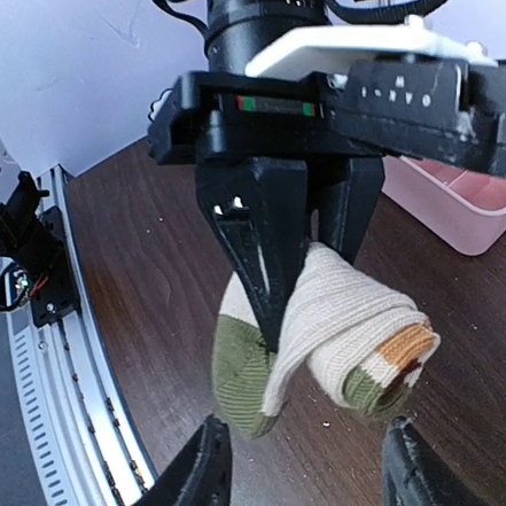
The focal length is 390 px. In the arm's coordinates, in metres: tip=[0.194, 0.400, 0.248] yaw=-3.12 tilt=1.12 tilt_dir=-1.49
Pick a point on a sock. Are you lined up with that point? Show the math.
Sock: pixel (360, 334)
Where the gripper would land if lowered vertically: (343, 481)
Offset right in the picture ≈ 0.017 m
Offset up in the picture ≈ 0.031 m
Picture right, in the arm's axes = (cos(yaw), sin(yaw)) = (cos(-3.12), sin(-3.12)) = (-1.000, -0.022)
Picture up, in the arm's axes = (-sin(yaw), cos(yaw)) = (0.022, -1.000)
Move = offset right × picture right + offset up × picture up = 0.017 × (-1.000, -0.022) + 0.031 × (0.022, -1.000) = (-0.016, -0.031) m
New position = tip + move = (0.194, 0.400) + (-0.016, -0.031) = (0.178, 0.369) m
Distance to move = √((-0.016)² + (-0.031)²) = 0.035 m
Lined up (within 0.02 m)? 0.035 ≥ 0.02, so no
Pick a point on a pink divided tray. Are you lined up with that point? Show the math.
Pink divided tray: pixel (468, 207)
Where the gripper would land if lowered vertically: (343, 481)
Offset right in the picture ≈ 0.128 m
Offset up in the picture ≈ 0.202 m
Picture right, in the arm's axes = (cos(yaw), sin(yaw)) = (cos(-3.12), sin(-3.12)) = (-1.000, -0.022)
Picture up, in the arm's axes = (-sin(yaw), cos(yaw)) = (0.022, -1.000)
Move = offset right × picture right + offset up × picture up = 0.128 × (-1.000, -0.022) + 0.202 × (0.022, -1.000) = (-0.124, -0.205) m
New position = tip + move = (0.194, 0.400) + (-0.124, -0.205) = (0.070, 0.195) m
Distance to move = √((-0.124)² + (-0.205)²) = 0.240 m
Lined up (within 0.02 m)? 0.240 ≥ 0.02, so no
